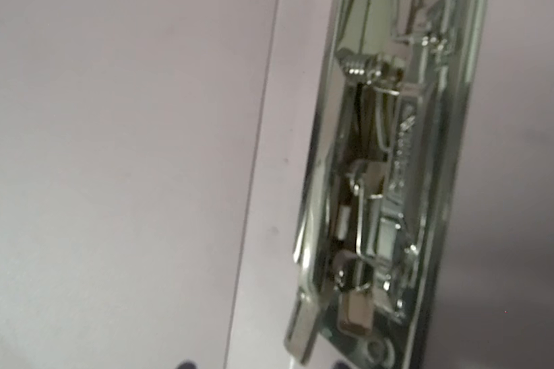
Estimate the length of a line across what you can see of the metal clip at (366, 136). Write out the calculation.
Actual size ≈ 3.7 cm
Edges: (313, 128), (457, 152)
Size in the image = √((457 - 313)² + (152 - 128)²) = 146 px
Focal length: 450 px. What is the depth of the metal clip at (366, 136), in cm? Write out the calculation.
Depth = focal length × actual size / size in the image = 450 × 3.7 / 146 = 11.4 cm
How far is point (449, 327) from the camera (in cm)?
10.6
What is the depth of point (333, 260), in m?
0.121
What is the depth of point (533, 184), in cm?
9.6
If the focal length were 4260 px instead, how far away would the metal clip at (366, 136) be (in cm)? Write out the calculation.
Depth = focal length × actual size / size in the image = 4260 × 3.7 / 146 = 108.0 cm
